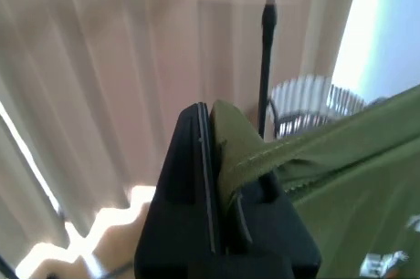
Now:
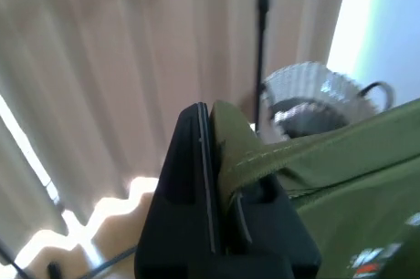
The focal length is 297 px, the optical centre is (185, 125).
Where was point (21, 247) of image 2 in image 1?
[20, 260]
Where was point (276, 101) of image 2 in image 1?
[280, 114]
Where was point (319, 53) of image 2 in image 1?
[323, 69]
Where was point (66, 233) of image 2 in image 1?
[66, 245]
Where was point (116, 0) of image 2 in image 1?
[123, 15]
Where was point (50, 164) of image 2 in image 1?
[53, 175]
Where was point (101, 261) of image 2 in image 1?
[102, 273]
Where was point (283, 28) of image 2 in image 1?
[287, 43]
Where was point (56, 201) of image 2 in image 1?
[58, 212]
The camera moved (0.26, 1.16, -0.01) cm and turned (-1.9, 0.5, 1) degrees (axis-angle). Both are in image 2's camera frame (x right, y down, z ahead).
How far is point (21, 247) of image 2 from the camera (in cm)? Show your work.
In image 1: (20, 260)
Lens distortion: small
Without the rotation = (20, 260) rotated by (1.9, -0.5, -1) degrees = (21, 252)
Parallax in y = 252 − 247 = 5 px, too small to triangulate
Depth ≈ 105.2 cm
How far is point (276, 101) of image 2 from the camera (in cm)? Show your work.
In image 1: (280, 114)
Lens distortion: small
Without the rotation = (280, 114) rotated by (1.9, -0.5, -1) degrees = (277, 103)
Parallax in y = 103 − 101 = 2 px, too small to triangulate
Depth ≈ 111.9 cm
